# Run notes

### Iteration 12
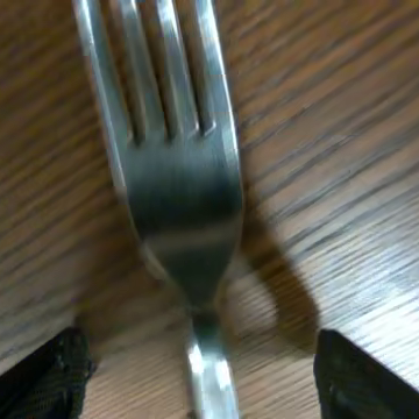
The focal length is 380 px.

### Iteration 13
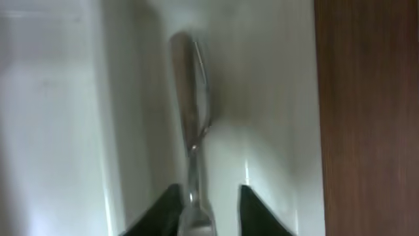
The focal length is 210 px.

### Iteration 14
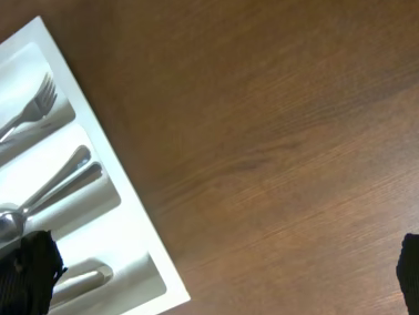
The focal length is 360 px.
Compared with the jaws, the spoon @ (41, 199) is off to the left.
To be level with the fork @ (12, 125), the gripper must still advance 0.325 meters.
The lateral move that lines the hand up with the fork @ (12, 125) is 0.265 meters left.
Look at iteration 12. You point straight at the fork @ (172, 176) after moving 0.005 meters left and 0.044 meters up.
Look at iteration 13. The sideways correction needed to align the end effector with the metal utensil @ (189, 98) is 0.014 meters left.
